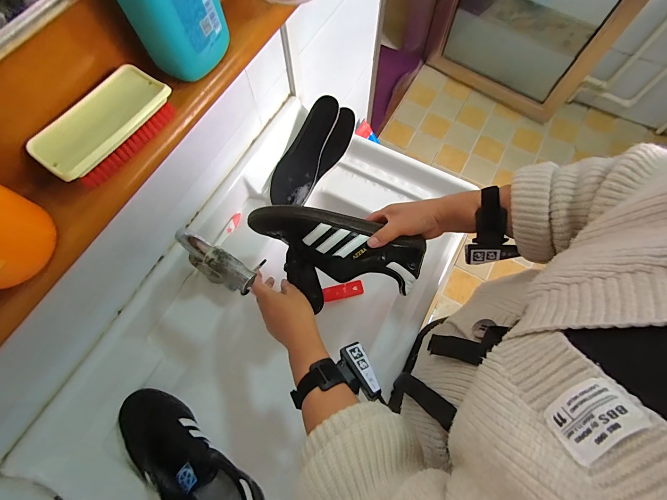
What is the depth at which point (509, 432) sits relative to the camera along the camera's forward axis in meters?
0.205

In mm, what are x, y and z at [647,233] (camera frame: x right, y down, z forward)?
(253, -13, 258)

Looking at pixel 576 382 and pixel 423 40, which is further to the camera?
pixel 423 40

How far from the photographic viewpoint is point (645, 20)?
133.4 centimetres

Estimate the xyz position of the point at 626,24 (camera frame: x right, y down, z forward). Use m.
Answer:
(1.242, -0.956, 1.361)

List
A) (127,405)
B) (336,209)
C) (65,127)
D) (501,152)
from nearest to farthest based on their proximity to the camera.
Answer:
(65,127) → (127,405) → (336,209) → (501,152)

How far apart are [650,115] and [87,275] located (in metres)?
2.429

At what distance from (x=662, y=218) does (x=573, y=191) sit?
13.1 centimetres

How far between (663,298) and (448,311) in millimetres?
1288

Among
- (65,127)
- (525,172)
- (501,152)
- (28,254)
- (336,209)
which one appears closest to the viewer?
(28,254)

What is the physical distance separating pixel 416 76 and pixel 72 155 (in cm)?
191.8

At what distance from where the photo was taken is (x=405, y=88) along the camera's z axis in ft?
5.965

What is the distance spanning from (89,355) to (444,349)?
56.0cm

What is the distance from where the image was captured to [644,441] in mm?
161

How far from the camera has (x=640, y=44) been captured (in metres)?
1.433

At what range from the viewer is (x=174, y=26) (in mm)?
321

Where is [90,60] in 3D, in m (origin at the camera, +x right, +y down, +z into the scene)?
(-0.246, -0.192, 0.324)

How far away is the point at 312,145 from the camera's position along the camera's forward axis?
0.729m

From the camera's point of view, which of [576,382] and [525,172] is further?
[525,172]

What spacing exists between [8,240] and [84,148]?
0.365 ft

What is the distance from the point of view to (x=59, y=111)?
1.057 feet

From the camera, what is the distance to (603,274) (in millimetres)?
244

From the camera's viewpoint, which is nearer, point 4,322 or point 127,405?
point 4,322
